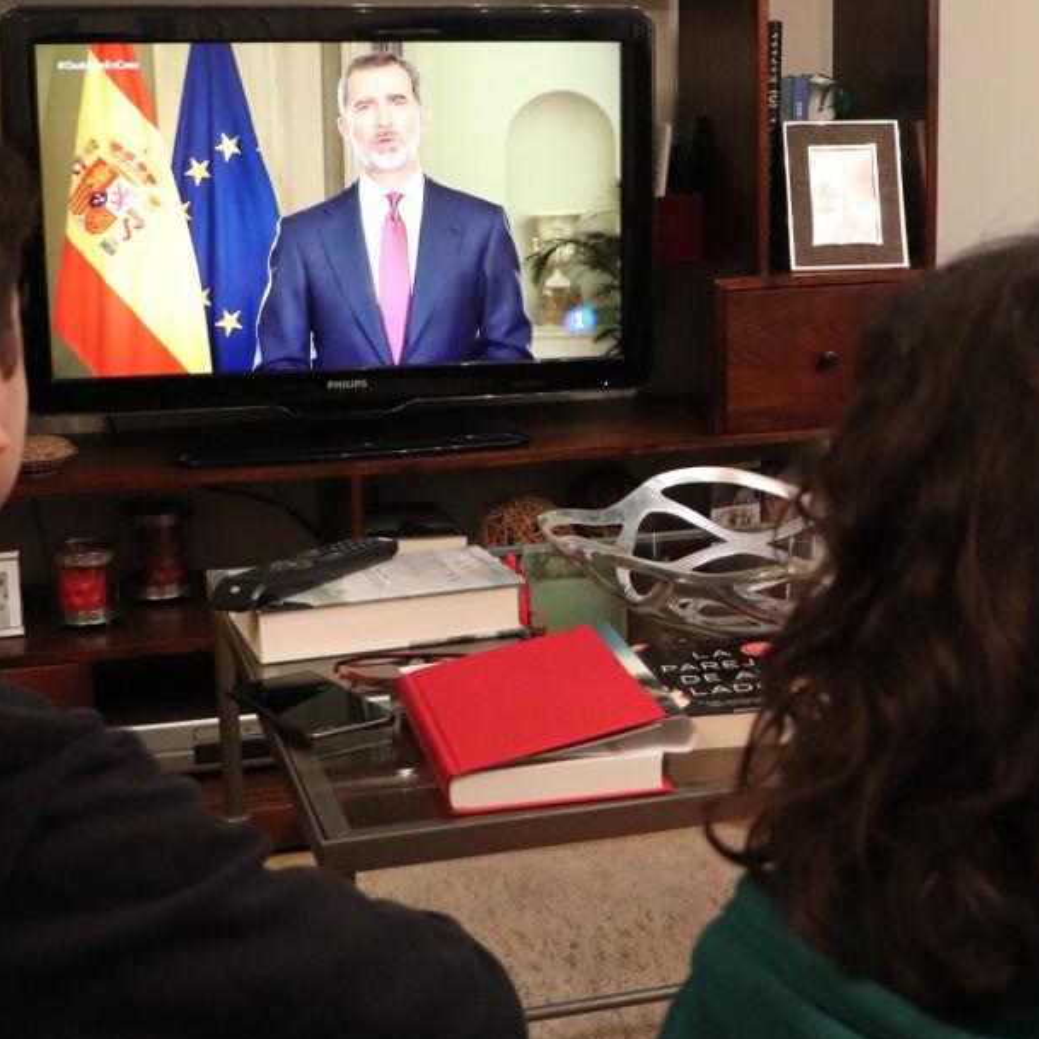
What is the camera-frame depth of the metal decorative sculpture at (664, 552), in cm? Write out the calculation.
Edge pixels: (540, 534), (820, 536)
True size across the line of sight ≈ 28.7 cm
Size in the image = √((820 - 540)² + (536 - 534)²) = 280 px
Focal length ≈ 1950 px
Distance from the camera = focal length · true size / size in the image = 1950 · 28.7 / 280 = 199.9 cm
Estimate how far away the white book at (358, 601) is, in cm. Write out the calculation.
Edge pixels: (225, 621), (523, 585)
True size across the line of sight ≈ 29.2 cm
Size in the image = √((523 - 225)² + (621 - 585)²) = 300 px
Distance from the camera = focal length · true size / size in the image = 1950 · 29.2 / 300 = 189.8 cm
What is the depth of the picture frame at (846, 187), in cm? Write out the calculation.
Edge pixels: (845, 120), (845, 271)
True size across the line of sight ≈ 24.6 cm
Size in the image = 271 - 120 = 151 px
Distance from the camera = focal length · true size / size in the image = 1950 · 24.6 / 151 = 317.7 cm
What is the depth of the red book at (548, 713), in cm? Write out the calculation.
Edge pixels: (405, 716), (673, 716)
True size across the line of sight ≈ 22.3 cm
Size in the image = 673 - 405 = 268 px
Distance from the camera = focal length · true size / size in the image = 1950 · 22.3 / 268 = 162.3 cm
